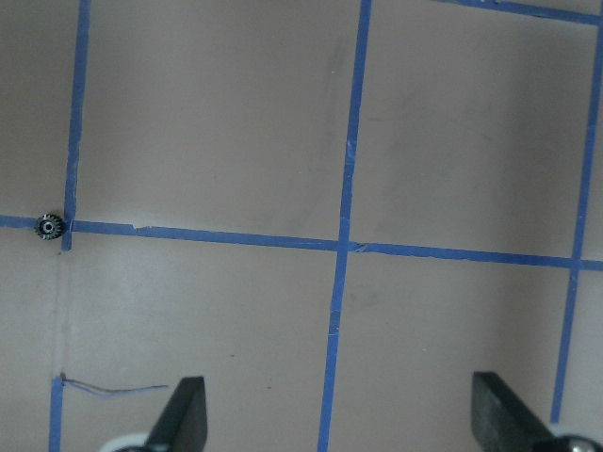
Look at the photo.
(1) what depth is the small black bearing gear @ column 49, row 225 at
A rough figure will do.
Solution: The small black bearing gear @ column 49, row 225 sits about 0.38 metres away.
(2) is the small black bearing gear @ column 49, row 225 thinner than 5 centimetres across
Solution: yes
